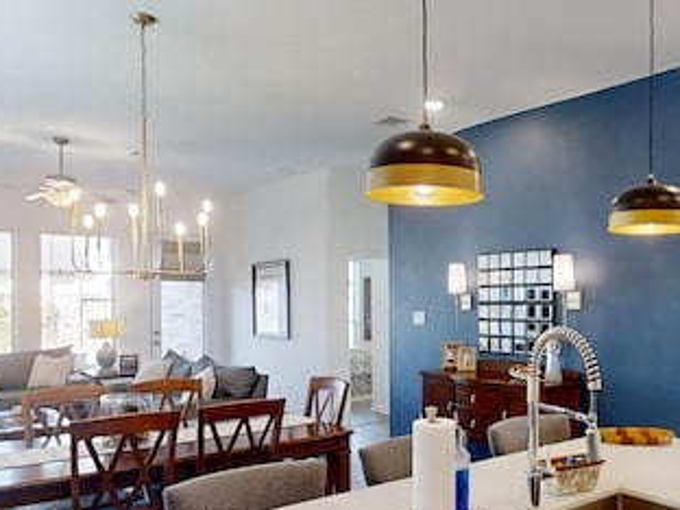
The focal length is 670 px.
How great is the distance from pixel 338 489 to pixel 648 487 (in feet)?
7.62

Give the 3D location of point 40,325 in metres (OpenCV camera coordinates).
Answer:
(-3.48, 0.88, 8.88)

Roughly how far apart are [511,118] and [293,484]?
3.76 m

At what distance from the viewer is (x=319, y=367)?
24.2 feet

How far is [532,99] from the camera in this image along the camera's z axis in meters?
4.68

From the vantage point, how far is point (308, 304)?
767cm

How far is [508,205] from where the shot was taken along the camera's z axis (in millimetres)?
5100

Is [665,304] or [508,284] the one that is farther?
[508,284]

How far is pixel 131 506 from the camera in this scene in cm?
321

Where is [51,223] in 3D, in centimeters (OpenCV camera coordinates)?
(-337, -34, 902)

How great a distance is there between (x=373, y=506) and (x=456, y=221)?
3966 mm

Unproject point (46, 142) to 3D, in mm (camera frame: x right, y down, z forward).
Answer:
(-2549, -982, 6795)

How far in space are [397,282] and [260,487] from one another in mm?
4314

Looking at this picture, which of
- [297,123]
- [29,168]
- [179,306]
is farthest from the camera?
[179,306]

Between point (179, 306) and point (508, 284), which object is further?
point (179, 306)

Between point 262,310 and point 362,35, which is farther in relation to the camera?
point 262,310

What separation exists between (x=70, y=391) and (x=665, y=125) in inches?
149

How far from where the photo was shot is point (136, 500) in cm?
326

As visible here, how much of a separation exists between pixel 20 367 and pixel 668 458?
7580 millimetres

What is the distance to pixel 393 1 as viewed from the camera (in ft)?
11.0

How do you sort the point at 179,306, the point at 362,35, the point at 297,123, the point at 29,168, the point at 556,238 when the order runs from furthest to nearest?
the point at 179,306
the point at 29,168
the point at 297,123
the point at 556,238
the point at 362,35

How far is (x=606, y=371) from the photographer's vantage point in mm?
4251

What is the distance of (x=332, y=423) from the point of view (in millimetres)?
4171
